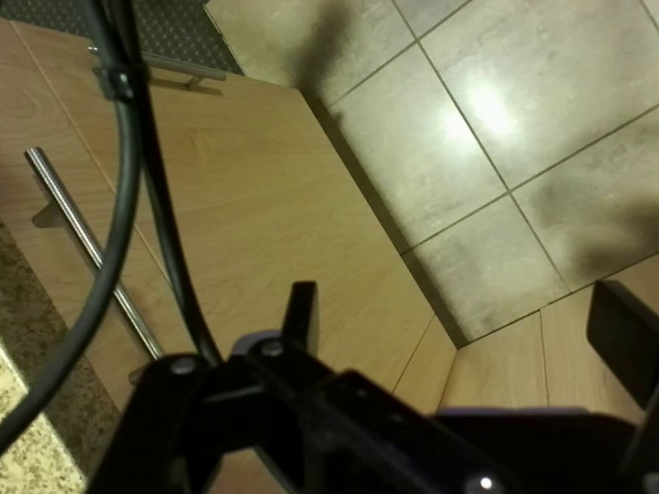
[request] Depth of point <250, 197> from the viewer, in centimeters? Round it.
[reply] 61 cm
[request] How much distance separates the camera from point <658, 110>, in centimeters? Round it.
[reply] 84 cm
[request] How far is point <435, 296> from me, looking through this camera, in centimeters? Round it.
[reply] 104 cm
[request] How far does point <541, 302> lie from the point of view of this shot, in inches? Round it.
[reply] 38 in
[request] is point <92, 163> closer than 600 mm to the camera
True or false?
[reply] true
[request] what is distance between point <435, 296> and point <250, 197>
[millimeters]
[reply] 554 mm
